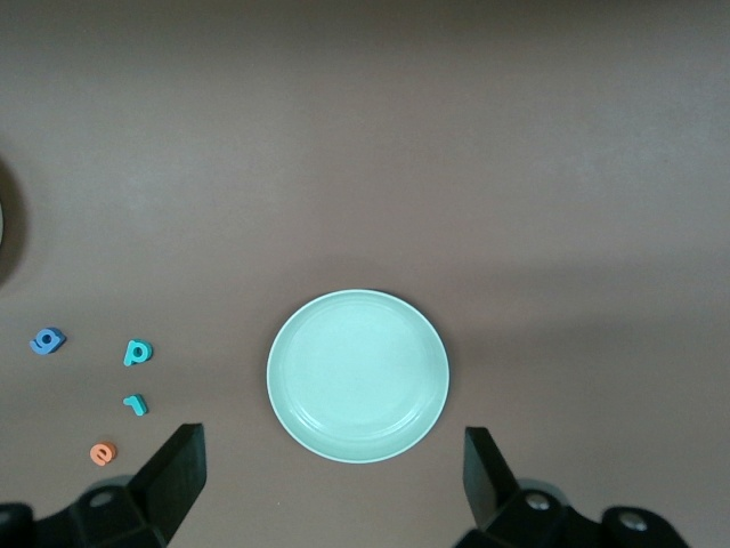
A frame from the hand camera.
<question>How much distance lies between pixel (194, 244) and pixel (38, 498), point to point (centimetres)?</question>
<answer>37.2</answer>
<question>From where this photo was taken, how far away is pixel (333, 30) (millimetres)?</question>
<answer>452</answer>
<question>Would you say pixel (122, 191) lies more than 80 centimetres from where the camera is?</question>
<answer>no</answer>
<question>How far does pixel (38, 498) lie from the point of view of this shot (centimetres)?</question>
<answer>53.2</answer>
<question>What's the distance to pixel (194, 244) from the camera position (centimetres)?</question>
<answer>48.6</answer>
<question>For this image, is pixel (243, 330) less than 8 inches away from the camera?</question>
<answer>no</answer>
